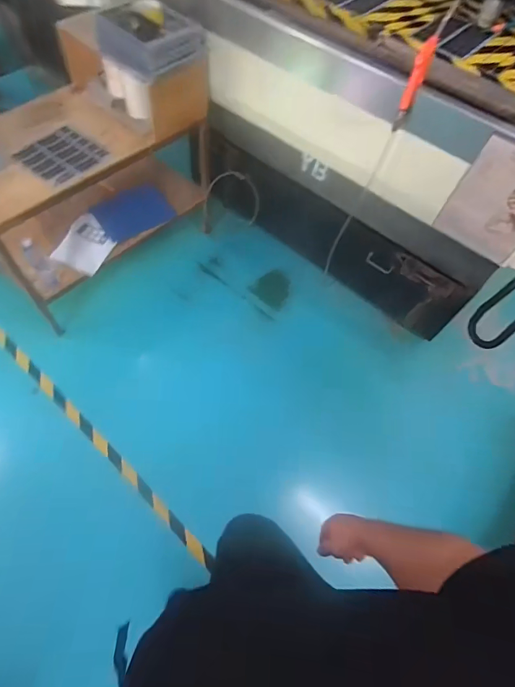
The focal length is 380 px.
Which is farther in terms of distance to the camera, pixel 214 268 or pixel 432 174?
pixel 214 268

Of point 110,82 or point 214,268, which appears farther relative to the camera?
point 214,268

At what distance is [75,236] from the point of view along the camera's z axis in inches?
58.16

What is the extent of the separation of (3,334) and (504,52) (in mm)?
2073

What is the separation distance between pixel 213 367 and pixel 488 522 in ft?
4.642

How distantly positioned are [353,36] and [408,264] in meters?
0.751

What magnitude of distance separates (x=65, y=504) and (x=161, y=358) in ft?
2.788

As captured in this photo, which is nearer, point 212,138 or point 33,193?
point 33,193

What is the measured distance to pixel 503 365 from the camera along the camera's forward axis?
5.357 feet

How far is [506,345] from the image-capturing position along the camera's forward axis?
5.330 feet

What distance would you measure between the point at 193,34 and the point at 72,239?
812 mm

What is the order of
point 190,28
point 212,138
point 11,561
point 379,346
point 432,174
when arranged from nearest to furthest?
point 432,174 < point 190,28 < point 11,561 < point 212,138 < point 379,346

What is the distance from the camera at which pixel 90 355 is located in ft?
5.849

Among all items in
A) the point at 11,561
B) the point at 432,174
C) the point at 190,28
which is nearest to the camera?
the point at 432,174

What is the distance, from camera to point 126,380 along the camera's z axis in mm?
1999

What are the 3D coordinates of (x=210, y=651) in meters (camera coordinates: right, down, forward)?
(-0.049, 0.313, 0.389)

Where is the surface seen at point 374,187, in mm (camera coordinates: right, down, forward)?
(342, -464, 1155)

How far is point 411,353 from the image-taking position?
1691 millimetres

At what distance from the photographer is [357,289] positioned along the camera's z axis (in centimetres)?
167.9

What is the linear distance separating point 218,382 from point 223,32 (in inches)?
60.10

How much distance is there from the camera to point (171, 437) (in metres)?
2.151

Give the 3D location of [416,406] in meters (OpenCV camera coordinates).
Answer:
(0.714, 0.283, 1.773)

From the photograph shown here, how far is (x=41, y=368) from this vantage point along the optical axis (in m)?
1.604
